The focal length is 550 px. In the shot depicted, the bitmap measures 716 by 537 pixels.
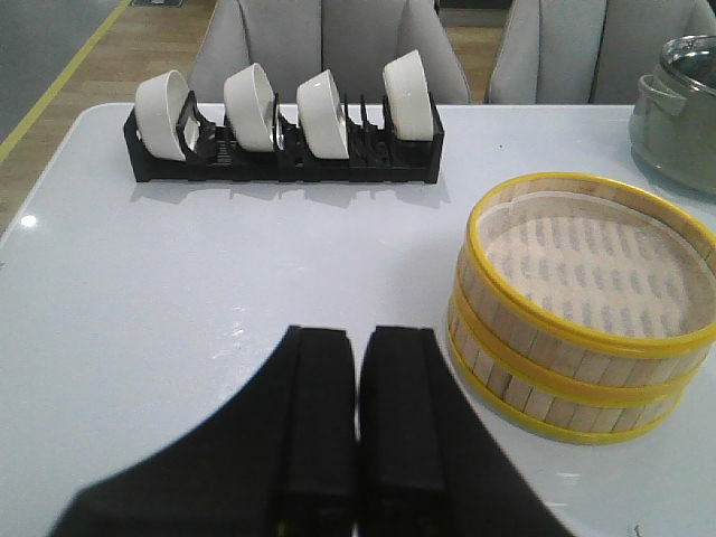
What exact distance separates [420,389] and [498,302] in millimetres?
354

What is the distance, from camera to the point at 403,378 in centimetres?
9.5

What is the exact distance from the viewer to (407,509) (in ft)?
0.236

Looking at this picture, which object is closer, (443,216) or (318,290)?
(318,290)

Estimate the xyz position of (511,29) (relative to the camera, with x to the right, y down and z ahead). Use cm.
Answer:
(27.8, -38.9, 100.4)

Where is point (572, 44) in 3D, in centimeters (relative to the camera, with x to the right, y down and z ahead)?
(40.1, -37.5, 103.8)

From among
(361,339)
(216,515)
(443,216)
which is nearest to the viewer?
(216,515)

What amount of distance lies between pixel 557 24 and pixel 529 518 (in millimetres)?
1105

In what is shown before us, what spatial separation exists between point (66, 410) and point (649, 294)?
503 millimetres

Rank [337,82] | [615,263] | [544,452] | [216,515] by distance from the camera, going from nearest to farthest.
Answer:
[216,515], [544,452], [615,263], [337,82]

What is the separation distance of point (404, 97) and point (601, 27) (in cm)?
58.5

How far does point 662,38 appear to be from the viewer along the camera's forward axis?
3.400ft

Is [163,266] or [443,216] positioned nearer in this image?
[163,266]

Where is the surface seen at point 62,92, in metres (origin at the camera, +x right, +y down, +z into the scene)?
(-1.410, -0.720, 2.628)

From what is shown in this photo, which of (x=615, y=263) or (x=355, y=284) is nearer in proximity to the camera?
(x=615, y=263)

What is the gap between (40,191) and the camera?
69.8 cm

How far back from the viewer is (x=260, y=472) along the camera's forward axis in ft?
0.226

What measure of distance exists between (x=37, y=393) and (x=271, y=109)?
1.494 ft

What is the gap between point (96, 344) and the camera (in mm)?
523

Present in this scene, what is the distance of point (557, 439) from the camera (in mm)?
465

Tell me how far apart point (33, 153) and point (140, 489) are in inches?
100.30

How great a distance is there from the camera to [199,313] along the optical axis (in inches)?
21.87

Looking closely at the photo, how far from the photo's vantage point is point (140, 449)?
1.463 feet
